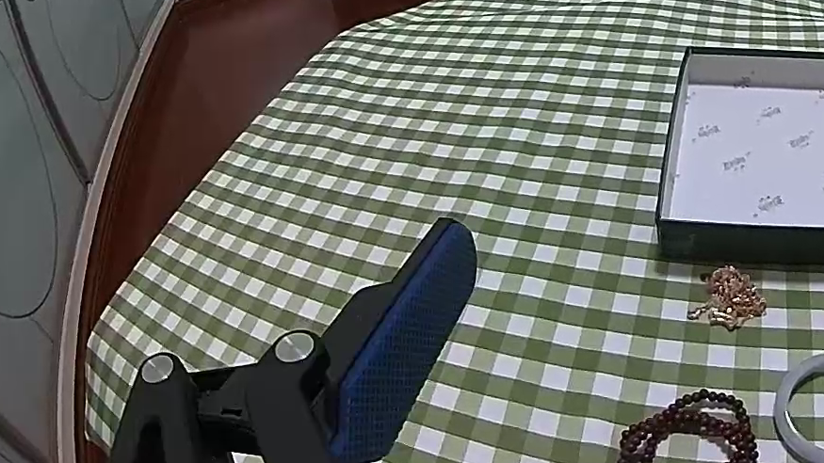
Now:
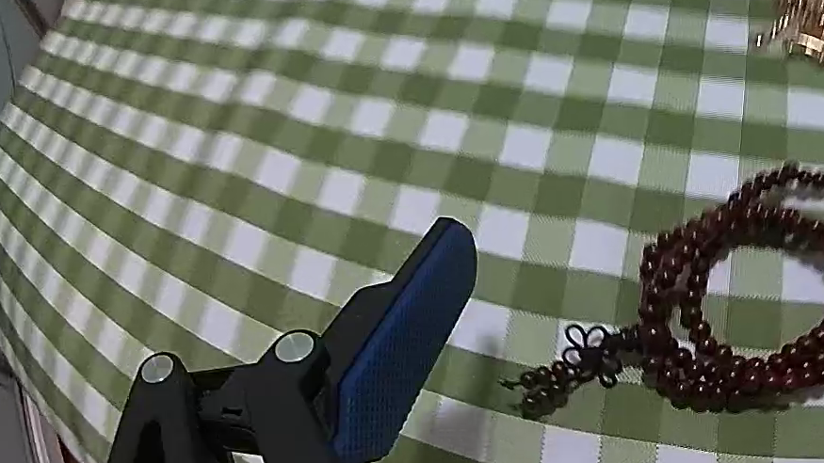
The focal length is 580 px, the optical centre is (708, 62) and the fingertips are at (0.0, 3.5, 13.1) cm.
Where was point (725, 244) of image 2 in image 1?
[665, 432]
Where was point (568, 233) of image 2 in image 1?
[580, 424]
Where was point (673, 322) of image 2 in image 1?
out of view
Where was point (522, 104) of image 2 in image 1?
[552, 353]
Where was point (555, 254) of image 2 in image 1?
[573, 435]
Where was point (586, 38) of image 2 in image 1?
[588, 313]
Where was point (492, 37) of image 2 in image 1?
[532, 310]
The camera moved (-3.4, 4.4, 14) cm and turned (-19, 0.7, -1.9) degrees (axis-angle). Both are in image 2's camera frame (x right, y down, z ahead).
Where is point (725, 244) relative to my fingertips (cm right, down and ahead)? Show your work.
In image 1: (665, 432)
Lens distortion: too large to triangulate
Depth ≈ 15.5 cm
Right of the camera ≈ 0.5 cm
Down from the camera ≈ 5.1 cm
From the fingertips = (right, down, depth) - fingertips = (0.5, 5.1, 15.5) - (0.0, 3.5, 13.1) = (0.5, 1.6, 2.4) cm
Between the fingers? no
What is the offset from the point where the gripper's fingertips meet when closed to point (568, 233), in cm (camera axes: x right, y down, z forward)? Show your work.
In image 1: (580, 424)
Lens distortion: too large to triangulate
Depth ≈ 15.3 cm
Right of the camera ≈ -3.9 cm
Down from the camera ≈ 4.8 cm
From the fingertips = (right, down, depth) - fingertips = (-3.9, 4.8, 15.3) - (0.0, 3.5, 13.1) = (-3.9, 1.3, 2.2) cm
Between the fingers? no
